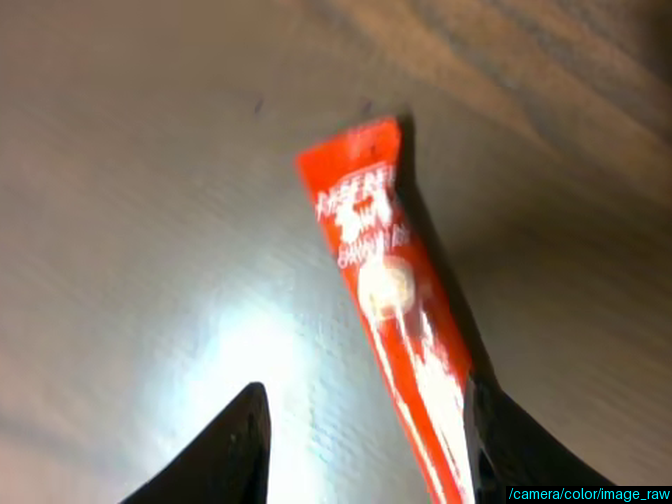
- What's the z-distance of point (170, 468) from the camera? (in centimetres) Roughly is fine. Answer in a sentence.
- It's roughly 6 cm from the lens.
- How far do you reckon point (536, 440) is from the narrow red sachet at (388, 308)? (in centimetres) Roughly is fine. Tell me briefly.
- Looks like 7 cm.
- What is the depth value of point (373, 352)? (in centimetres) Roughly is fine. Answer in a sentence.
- The camera is 15 cm from point (373, 352).
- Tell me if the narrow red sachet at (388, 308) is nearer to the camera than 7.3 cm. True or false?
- false
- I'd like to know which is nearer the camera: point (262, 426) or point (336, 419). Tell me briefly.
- point (262, 426)
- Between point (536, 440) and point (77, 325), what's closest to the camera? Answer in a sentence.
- Point (536, 440) is closer.
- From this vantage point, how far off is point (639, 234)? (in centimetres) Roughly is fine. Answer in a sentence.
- It's 13 cm away.
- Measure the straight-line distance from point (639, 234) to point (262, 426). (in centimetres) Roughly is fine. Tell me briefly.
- About 12 cm, straight-line.
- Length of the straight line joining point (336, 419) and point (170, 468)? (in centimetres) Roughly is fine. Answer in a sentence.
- It comes to 10 cm.
